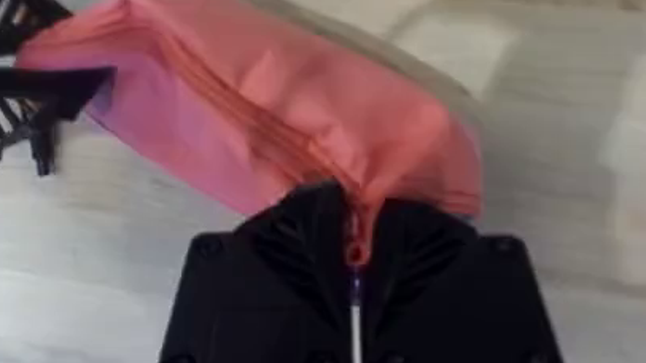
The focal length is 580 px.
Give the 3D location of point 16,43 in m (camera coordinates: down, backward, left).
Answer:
(-0.056, -0.242, 0.124)

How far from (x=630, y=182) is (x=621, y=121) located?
3.0 centimetres

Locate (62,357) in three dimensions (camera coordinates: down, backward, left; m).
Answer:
(0.110, -0.377, 0.162)

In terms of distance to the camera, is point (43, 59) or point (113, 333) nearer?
point (43, 59)

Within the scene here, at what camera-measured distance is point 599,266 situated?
28.9 cm

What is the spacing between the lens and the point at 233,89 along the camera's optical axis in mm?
222

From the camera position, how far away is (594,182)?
281mm

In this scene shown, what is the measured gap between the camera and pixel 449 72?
0.945ft

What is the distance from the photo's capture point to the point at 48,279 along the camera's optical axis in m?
0.369

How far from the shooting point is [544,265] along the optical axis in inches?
11.63

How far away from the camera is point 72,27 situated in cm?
23.9

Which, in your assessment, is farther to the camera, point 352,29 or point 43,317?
point 43,317

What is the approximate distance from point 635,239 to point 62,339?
1.105ft

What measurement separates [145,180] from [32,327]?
12.8 centimetres

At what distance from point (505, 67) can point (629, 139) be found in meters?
0.069

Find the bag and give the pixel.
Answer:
(269, 107)

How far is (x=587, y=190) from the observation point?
283mm

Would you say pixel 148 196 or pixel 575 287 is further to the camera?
pixel 148 196
